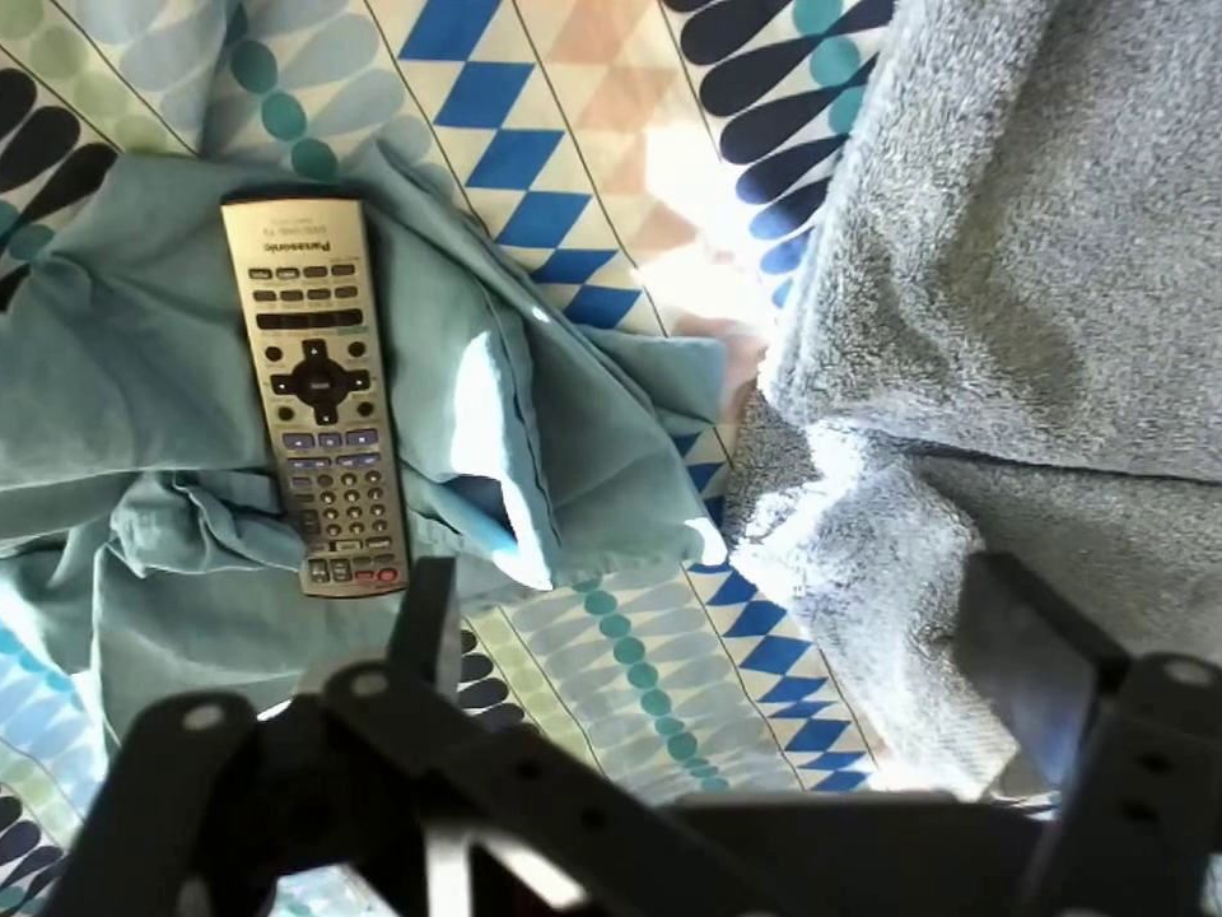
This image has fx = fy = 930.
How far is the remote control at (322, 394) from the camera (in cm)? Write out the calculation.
Physical span ≈ 4.9 cm
Endpoints: (262, 404), (384, 385)
Span in pixels = √((384 − 262)² + (404 − 385)²) = 123 px
Depth = focal length × physical span / span in pixels = 930 × 4.9 / 123 = 37.0 cm
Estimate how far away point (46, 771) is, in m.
0.550
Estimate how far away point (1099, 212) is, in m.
0.327
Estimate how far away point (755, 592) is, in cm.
48.7
